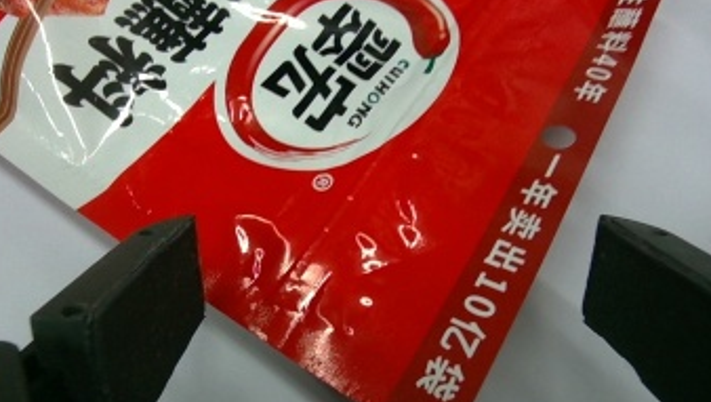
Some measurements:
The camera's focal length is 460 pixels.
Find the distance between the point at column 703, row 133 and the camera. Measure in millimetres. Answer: Its depth is about 135 millimetres.
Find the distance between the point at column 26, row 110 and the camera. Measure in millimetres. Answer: Its depth is about 125 millimetres.
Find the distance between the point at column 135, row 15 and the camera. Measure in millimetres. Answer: Its depth is about 140 millimetres.
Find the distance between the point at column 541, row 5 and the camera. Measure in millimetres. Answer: Its depth is about 141 millimetres.
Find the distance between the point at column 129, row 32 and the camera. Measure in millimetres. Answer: Its depth is about 138 millimetres.
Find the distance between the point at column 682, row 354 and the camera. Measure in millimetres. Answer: Its depth is about 70 millimetres.
